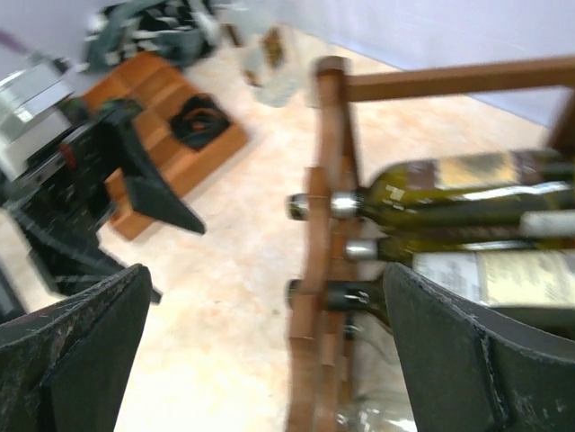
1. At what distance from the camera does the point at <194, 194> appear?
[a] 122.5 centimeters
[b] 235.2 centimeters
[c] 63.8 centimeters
[c]
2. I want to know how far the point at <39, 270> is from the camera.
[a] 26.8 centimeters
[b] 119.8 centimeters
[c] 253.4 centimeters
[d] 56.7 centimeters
[a]
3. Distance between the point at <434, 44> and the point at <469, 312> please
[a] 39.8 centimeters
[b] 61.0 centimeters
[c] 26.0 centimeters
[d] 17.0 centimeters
[b]
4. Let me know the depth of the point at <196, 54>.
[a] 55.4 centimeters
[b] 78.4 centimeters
[b]
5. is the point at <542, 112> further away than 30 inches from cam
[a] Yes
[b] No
[b]
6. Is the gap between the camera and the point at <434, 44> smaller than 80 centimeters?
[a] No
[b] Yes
[b]
